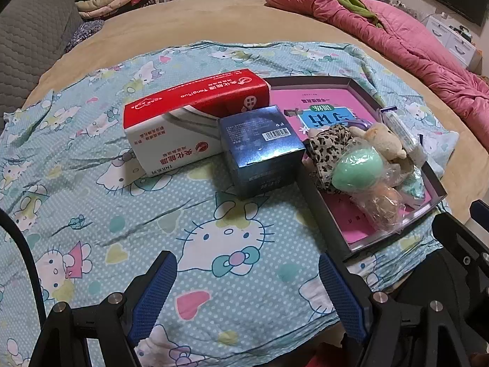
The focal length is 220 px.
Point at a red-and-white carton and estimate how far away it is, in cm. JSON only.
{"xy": [172, 126], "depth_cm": 21.8}
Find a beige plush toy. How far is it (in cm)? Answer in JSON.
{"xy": [379, 135], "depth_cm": 21.1}
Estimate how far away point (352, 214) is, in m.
0.238
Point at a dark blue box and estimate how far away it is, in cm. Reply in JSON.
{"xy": [264, 151], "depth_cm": 20.8}
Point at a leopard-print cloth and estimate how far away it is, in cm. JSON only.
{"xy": [326, 146], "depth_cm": 21.3}
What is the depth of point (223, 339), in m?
0.175
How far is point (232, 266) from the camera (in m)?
0.208
